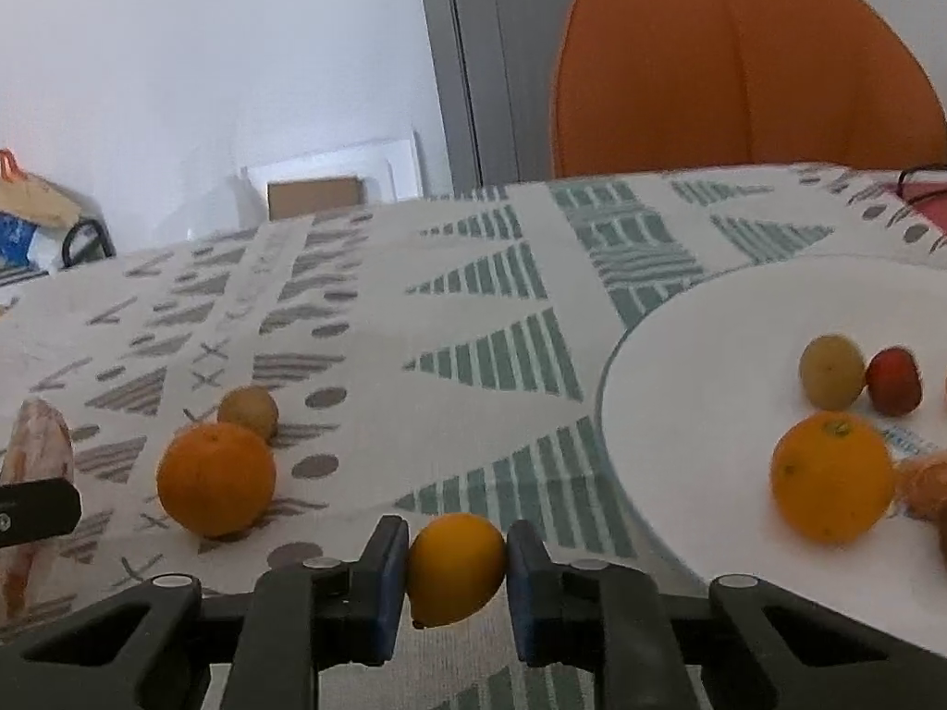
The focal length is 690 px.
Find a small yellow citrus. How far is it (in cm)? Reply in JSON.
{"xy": [454, 565], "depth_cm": 11.7}
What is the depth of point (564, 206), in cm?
46.1
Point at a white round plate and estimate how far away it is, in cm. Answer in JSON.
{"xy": [701, 394], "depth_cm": 23.1}
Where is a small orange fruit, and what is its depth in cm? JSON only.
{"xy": [830, 465], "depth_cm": 17.3}
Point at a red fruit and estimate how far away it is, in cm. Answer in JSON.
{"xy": [891, 377], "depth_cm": 21.6}
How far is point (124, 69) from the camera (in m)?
1.56
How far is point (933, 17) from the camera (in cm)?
86.2
